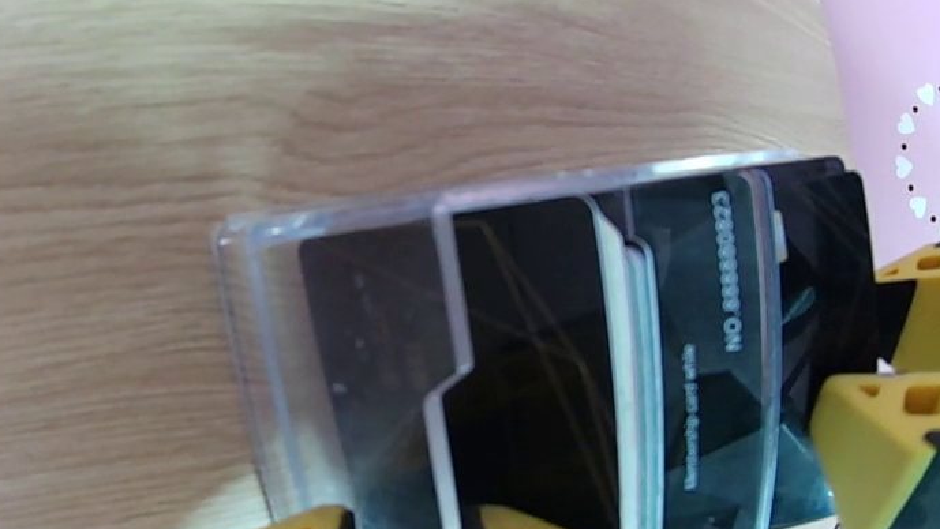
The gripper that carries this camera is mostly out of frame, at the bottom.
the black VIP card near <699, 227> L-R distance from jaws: Right by 1.8 inches
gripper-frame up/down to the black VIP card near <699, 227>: Up by 1.9 inches
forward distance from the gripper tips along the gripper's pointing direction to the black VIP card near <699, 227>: 0.6 inches
